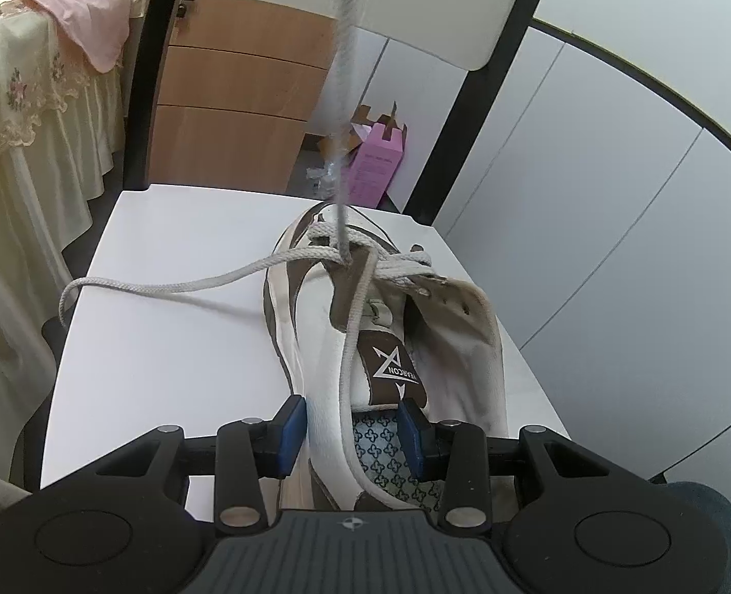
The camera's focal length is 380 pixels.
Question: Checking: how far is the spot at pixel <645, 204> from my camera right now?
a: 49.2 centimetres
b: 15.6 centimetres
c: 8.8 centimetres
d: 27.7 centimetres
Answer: a

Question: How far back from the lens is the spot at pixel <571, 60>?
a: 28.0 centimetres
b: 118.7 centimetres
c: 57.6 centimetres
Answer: c

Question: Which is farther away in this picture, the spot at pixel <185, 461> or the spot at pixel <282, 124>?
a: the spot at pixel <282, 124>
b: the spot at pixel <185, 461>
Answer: a

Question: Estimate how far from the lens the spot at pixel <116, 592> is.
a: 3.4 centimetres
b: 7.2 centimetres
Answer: a

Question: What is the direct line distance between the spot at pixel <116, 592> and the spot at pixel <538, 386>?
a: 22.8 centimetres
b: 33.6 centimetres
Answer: b

